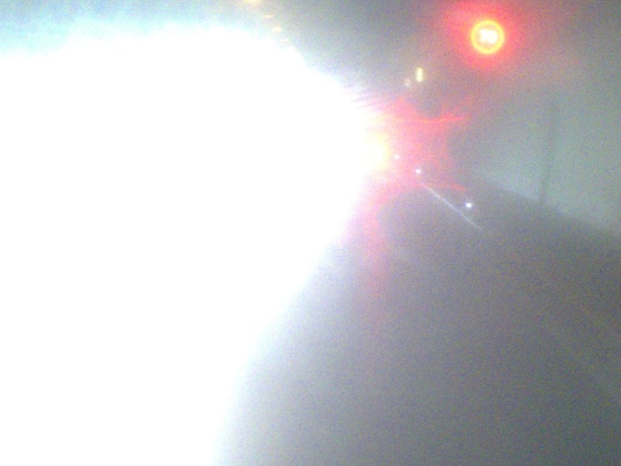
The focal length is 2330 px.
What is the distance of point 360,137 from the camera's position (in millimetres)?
34895

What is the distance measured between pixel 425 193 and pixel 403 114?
1.21 m

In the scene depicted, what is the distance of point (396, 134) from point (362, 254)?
187 centimetres

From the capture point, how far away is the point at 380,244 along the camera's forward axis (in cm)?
3494

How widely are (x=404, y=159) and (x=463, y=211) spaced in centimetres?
118

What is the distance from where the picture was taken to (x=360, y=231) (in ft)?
115

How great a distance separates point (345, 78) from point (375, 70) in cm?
46

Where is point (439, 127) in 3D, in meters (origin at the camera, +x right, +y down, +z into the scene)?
(1.93, -1.57, 34.79)

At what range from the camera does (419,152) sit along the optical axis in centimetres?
3492

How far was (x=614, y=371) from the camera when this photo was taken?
13.8m

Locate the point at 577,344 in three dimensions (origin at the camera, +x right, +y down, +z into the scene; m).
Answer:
(1.80, 0.74, 15.70)

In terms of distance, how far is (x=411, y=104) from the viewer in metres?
34.9

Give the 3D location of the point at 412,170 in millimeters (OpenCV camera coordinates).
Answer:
(1520, -919, 34800)

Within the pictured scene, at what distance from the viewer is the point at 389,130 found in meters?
34.9

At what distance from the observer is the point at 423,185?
34.7 meters

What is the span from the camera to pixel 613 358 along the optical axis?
47.1 ft

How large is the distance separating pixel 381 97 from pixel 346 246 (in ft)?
7.54

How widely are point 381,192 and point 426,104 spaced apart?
1476mm
